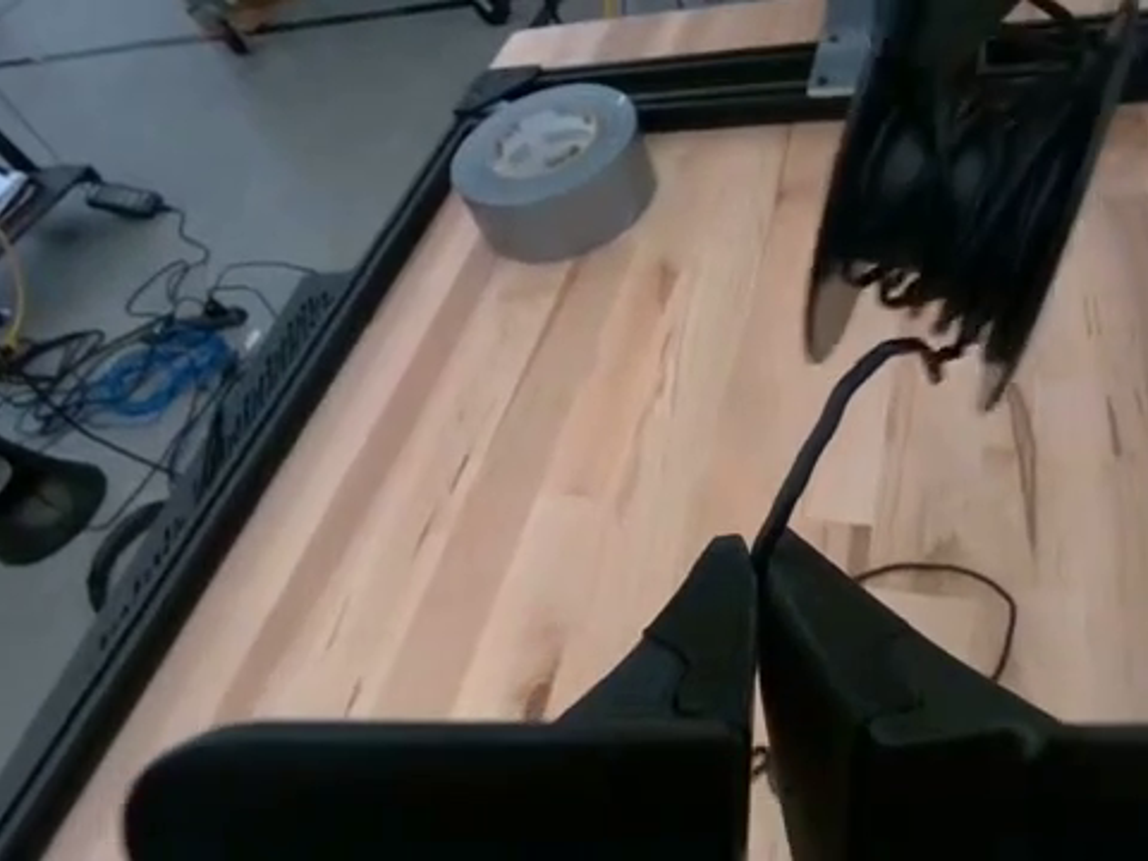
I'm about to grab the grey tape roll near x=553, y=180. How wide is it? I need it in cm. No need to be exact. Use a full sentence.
The width of the grey tape roll near x=553, y=180 is 12 cm.
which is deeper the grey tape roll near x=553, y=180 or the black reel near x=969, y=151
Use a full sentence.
Seen from the camera, of the grey tape roll near x=553, y=180 and the black reel near x=969, y=151 the further one is the grey tape roll.
